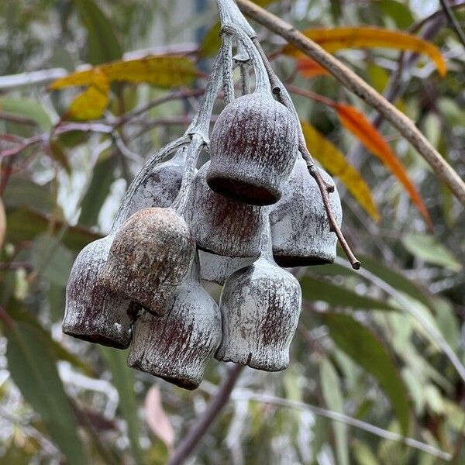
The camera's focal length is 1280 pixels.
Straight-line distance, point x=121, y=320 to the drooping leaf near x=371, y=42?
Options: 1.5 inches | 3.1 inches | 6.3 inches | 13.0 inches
6.3 inches
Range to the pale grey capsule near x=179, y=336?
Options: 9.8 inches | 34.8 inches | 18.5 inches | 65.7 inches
9.8 inches
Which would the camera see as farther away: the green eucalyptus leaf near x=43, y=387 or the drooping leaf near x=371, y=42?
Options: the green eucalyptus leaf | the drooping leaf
the green eucalyptus leaf
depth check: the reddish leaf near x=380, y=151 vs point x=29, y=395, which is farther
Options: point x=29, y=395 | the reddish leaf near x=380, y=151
point x=29, y=395
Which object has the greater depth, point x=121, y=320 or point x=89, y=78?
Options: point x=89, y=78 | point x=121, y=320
point x=89, y=78
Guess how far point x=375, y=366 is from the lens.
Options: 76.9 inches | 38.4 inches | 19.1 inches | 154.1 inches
19.1 inches
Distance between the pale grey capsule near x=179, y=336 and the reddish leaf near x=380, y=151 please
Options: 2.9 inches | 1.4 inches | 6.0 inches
6.0 inches
